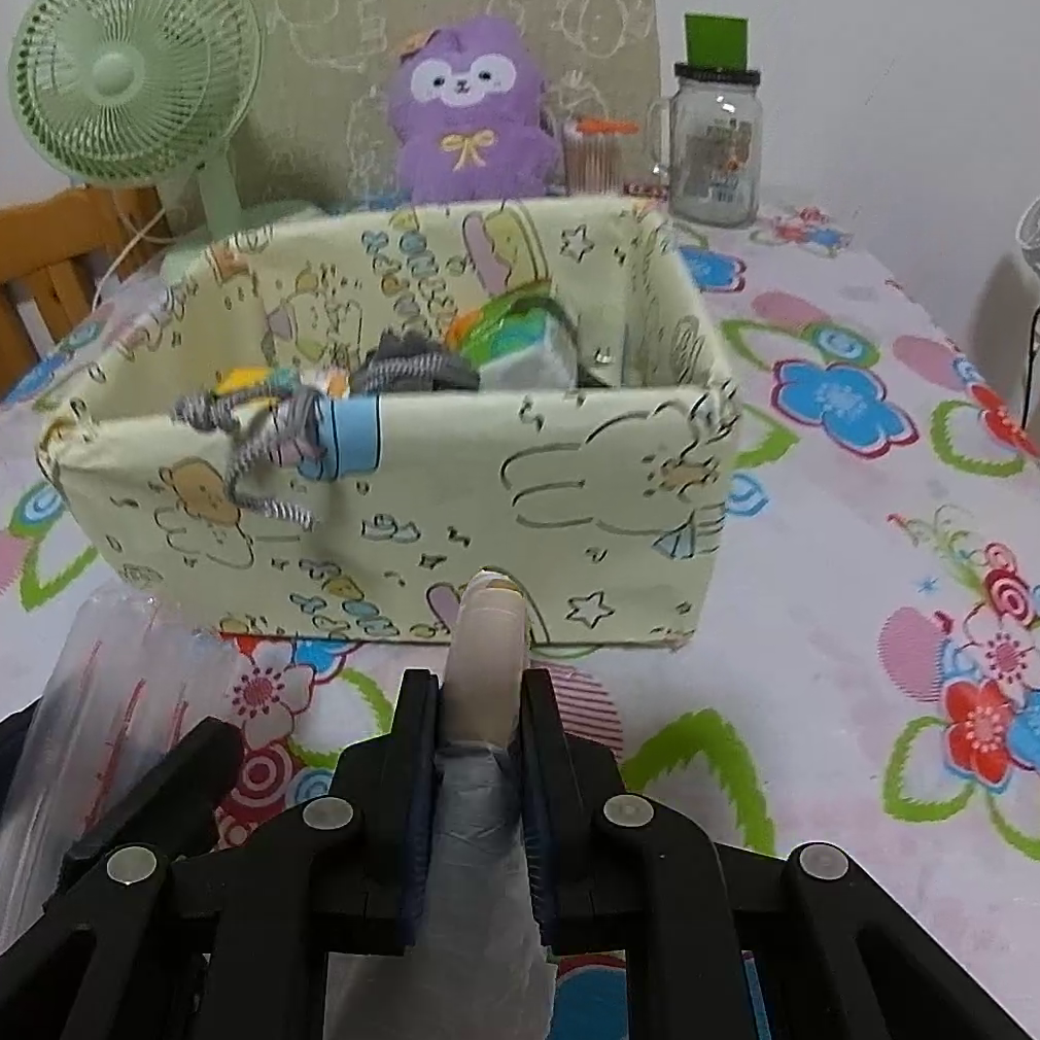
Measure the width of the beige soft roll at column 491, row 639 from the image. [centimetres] approximately 1.4 centimetres
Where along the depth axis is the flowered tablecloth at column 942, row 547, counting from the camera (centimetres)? approximately 20.9 centimetres
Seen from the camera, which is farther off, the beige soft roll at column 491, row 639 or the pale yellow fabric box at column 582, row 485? the pale yellow fabric box
